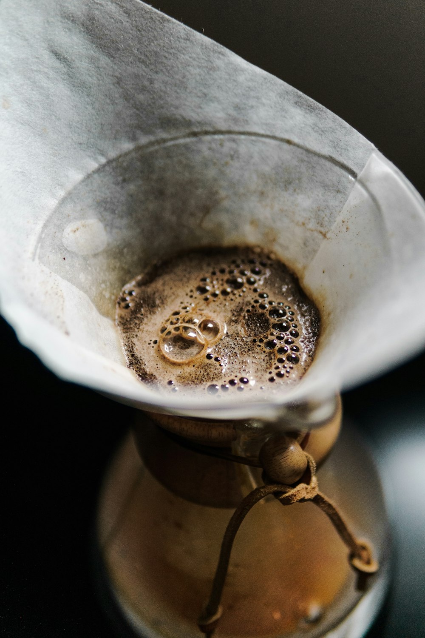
How far apart, point to point, are the wooden bead at 283,459 and point 409,448 (cm)? Leave out the unit.

11.9

does the camera sit more than 40 centimeters from the wooden bead

no

Report the depth value at point 154,143. Use cm. Leave out the unit.

35.2

Tell me the distance from the camera to point 409,448. Use cm. Leave out the unit.

39.7

Distance from point 138,221 to point 391,388 (cm)? Leave out the unit.

15.5

What depth does the camera see point 391,388 at (cm)? Leave out the unit.

41.1

How far is point 138,221 from where the picture was taken (cm)? Leave out the unit.

36.4

